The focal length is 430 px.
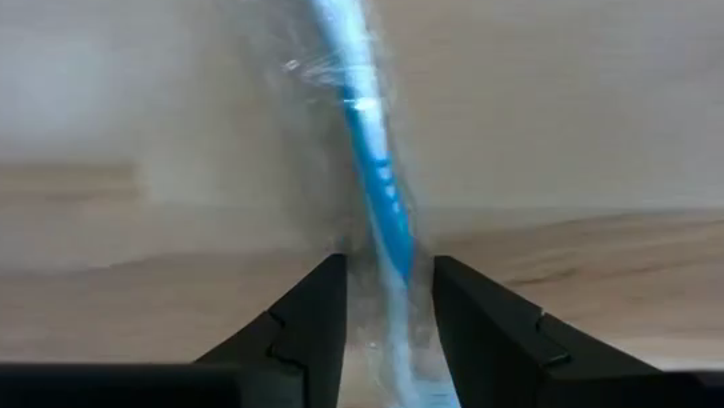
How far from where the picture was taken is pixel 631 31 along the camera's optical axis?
87 mm

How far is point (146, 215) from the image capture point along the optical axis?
0.108 m

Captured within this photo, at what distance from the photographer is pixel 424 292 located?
0.370 feet

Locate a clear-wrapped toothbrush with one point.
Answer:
(364, 160)

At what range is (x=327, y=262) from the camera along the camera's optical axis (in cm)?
9.7

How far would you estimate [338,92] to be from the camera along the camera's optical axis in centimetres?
9.4

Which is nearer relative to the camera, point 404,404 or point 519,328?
point 519,328

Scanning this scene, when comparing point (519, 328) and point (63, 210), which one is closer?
point (519, 328)

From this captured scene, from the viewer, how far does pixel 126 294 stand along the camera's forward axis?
118mm

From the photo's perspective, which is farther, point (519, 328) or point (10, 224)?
point (10, 224)

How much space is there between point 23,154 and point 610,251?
0.478 ft

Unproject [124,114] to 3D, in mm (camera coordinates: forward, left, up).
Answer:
(97, 55, 21)

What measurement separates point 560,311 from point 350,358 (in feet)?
0.191

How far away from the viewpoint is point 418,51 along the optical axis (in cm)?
9.0

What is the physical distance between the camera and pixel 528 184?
0.330ft

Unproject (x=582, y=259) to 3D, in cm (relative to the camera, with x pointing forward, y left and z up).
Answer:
(10.8, -5.4, -1.4)

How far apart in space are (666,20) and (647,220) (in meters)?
0.044
